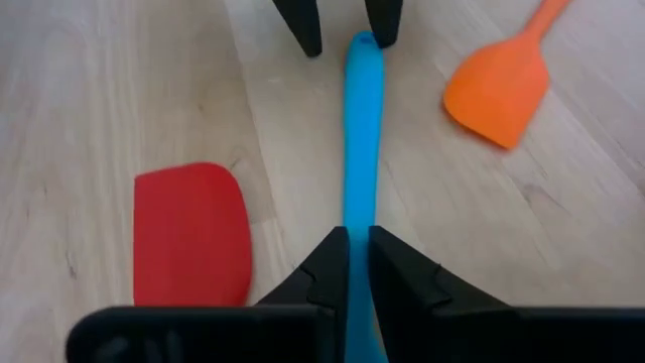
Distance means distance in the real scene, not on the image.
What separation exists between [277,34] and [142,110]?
0.08m

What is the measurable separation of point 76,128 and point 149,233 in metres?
0.06

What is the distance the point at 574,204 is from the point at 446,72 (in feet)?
0.26

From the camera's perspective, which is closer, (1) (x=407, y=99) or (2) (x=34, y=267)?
(2) (x=34, y=267)

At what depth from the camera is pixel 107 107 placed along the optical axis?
0.14 meters

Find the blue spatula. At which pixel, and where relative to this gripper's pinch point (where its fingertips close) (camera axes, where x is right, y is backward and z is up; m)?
(360, 132), offset (0.004, -0.023, 0.039)

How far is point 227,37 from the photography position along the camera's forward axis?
168 mm

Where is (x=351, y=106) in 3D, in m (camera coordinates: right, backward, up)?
(0.012, -0.139, 0.033)

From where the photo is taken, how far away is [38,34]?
0.545 feet

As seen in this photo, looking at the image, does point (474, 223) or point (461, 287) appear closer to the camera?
point (461, 287)

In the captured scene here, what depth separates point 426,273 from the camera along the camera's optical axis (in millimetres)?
71

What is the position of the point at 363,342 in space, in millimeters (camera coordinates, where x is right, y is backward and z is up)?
(12, -96, -46)

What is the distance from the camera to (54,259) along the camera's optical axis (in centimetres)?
11.0

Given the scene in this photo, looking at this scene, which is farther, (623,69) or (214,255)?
(623,69)

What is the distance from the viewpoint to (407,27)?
17.5 centimetres

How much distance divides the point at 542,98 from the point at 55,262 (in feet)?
0.67

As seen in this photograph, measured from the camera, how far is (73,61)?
0.516 ft

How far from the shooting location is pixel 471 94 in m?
0.15
